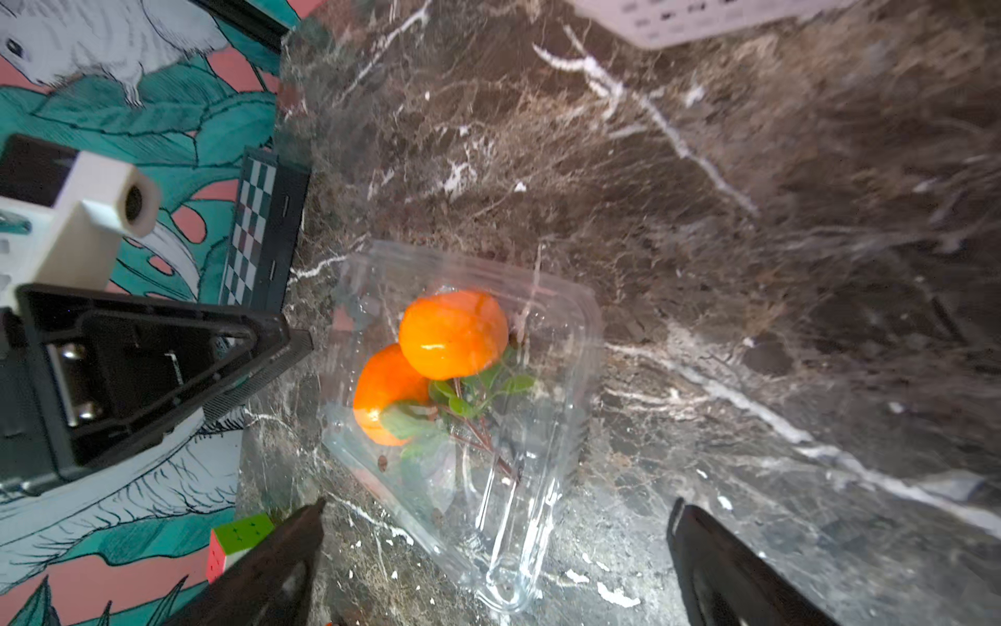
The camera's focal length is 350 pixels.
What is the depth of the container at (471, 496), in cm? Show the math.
Actual size ≈ 20.5 cm
Edges: (416, 541), (483, 260)
Apparent size = √((483 − 416)² + (541 − 260)²) = 289 px
Distance from the camera = focal length × actual size ÷ apparent size = 350 × 20.5 ÷ 289 = 24.8 cm
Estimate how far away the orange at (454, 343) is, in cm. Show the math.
Actual size ≈ 4.3 cm
Edges: (446, 293), (460, 376)
Apparent size = √((460 − 446)² + (376 − 293)²) = 84 px
Distance from the camera = focal length × actual size ÷ apparent size = 350 × 4.3 ÷ 84 = 17.9 cm
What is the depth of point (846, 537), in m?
0.127
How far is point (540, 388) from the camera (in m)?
0.210
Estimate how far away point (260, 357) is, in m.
0.159
